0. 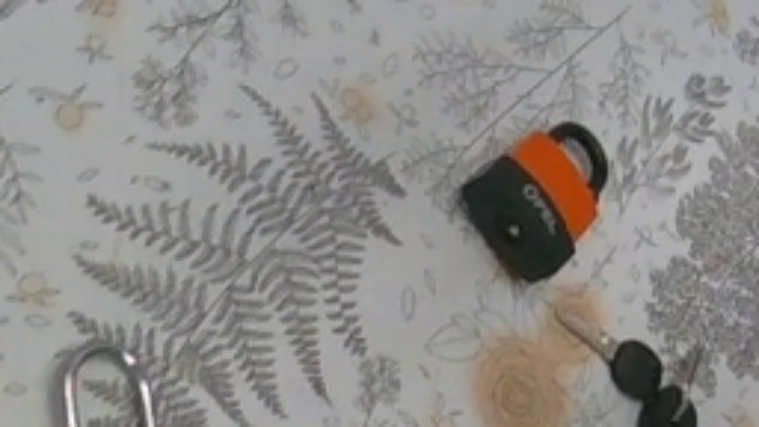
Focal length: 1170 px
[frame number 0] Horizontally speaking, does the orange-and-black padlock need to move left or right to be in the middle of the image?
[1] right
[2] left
[2] left
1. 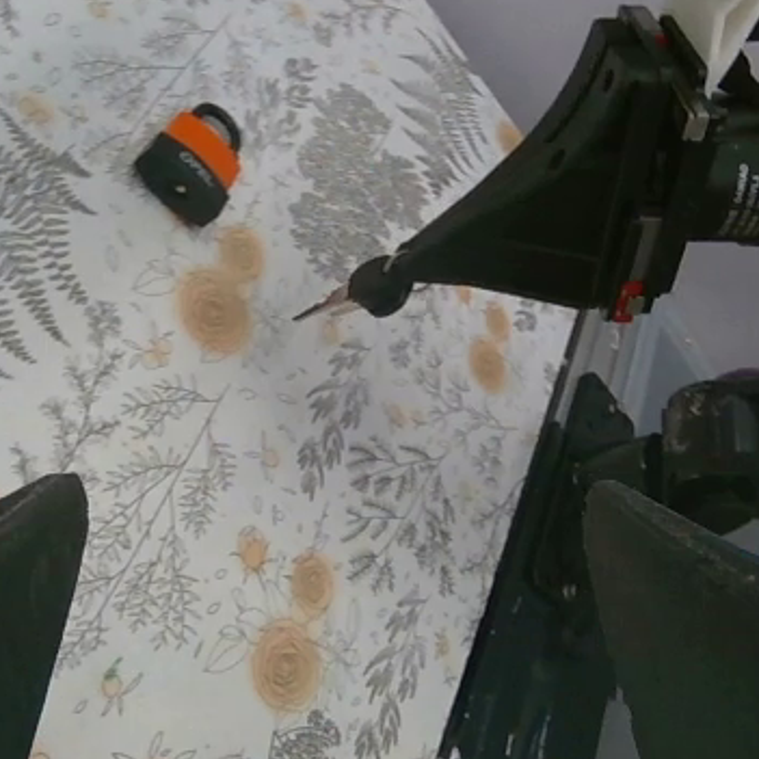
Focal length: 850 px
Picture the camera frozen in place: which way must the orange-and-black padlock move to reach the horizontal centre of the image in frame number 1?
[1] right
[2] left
[1] right
